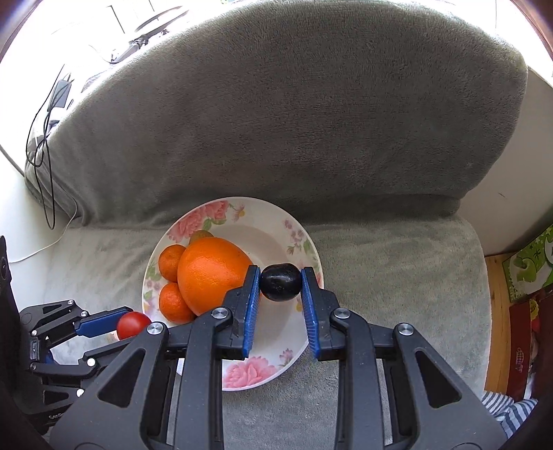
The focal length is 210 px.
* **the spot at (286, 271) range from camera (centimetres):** 11.0
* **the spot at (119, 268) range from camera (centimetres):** 23.8
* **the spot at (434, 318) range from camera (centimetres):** 13.4
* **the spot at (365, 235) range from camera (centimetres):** 19.3
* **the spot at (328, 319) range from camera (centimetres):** 7.5
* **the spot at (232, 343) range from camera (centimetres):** 6.4
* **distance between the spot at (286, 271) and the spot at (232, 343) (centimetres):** 5.3
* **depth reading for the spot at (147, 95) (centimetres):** 11.8
